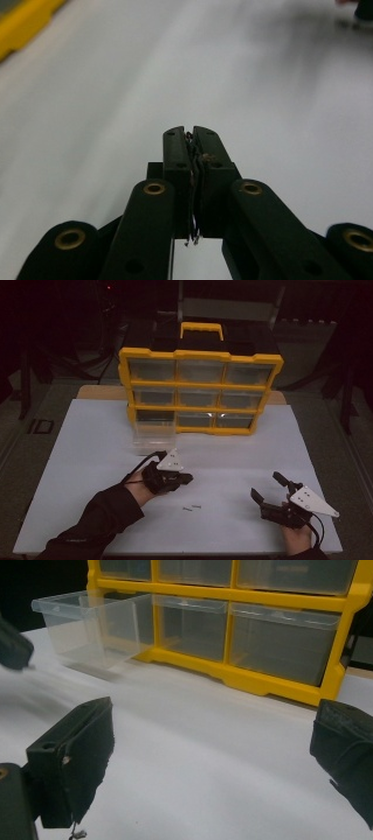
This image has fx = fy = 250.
Which one is deeper in the image, the thin screw at <193, 228> or the spot at pixel <217, 115>?
The spot at pixel <217, 115>.

In terms of distance from the camera, does the spot at pixel <225, 75> exceed the spot at pixel <294, 154>? Return a boolean.
True

Could you check which is nearer to the camera, the spot at pixel <344, 136> or the spot at pixel <175, 174>?
The spot at pixel <175, 174>.

What is the Euclidean distance between the thin screw at <193, 228> and the spot at pixel <344, 136>?
7.2 inches.

What's nearer the camera in this picture, the spot at pixel <164, 48> or the spot at pixel <267, 203>?
The spot at pixel <267, 203>.

Distance between the spot at pixel <217, 115> and the spot at pixel <267, 203> please
5.9 inches.

